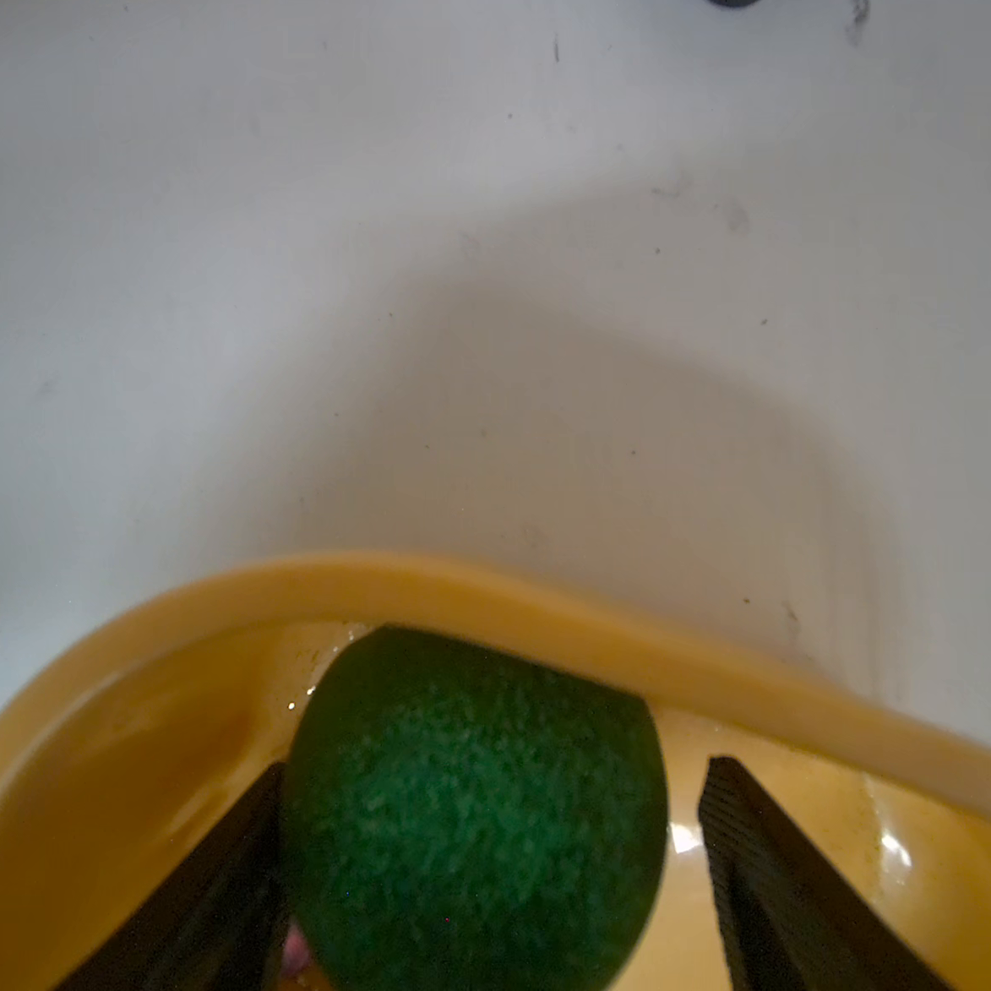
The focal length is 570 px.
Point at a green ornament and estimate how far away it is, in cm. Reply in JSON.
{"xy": [473, 819], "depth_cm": 7.5}
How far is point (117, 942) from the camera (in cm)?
6.5
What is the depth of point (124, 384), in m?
0.119
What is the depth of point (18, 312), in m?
0.119
